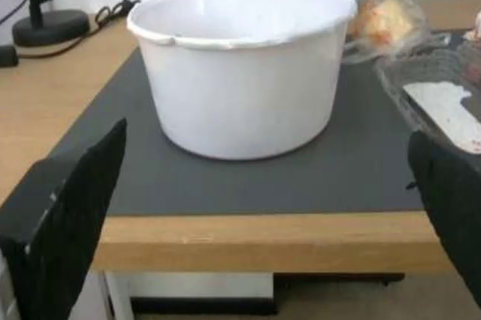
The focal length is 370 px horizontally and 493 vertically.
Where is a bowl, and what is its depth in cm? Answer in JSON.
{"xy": [246, 67], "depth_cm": 30.3}
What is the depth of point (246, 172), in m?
0.329
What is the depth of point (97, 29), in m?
0.754
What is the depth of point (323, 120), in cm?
36.4
